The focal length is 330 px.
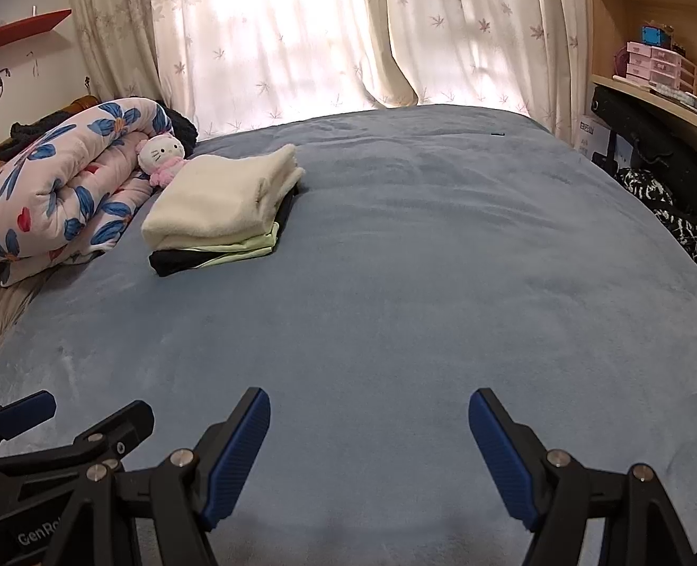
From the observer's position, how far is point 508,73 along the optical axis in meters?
1.068

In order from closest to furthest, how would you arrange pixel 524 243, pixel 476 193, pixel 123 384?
pixel 123 384
pixel 524 243
pixel 476 193

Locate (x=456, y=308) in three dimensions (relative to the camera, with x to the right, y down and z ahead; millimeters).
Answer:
(131, 30, 377)

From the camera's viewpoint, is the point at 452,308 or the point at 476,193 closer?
the point at 452,308

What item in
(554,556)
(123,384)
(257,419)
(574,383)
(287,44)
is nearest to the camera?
(554,556)

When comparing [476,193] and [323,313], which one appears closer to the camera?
[323,313]

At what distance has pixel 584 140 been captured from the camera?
104.3 centimetres

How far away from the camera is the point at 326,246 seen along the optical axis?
517mm

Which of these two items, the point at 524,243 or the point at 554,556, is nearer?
the point at 554,556

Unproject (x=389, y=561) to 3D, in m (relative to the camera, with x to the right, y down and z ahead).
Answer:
(0.028, 0.211, 0.178)

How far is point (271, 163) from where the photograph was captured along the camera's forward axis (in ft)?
1.924

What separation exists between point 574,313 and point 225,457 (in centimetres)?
41.5

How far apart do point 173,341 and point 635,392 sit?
0.580m

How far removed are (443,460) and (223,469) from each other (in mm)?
227

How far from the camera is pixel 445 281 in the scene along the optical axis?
16.40 inches

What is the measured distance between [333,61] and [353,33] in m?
0.155

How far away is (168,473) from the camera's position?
67 mm

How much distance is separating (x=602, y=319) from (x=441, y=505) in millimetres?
307

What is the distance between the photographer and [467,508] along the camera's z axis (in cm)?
20.2

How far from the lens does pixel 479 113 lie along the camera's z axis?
1032 mm

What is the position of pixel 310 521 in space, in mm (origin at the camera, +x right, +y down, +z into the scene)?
(-35, 193, 212)

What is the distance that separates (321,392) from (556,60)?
1486 millimetres

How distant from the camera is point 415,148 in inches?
31.56
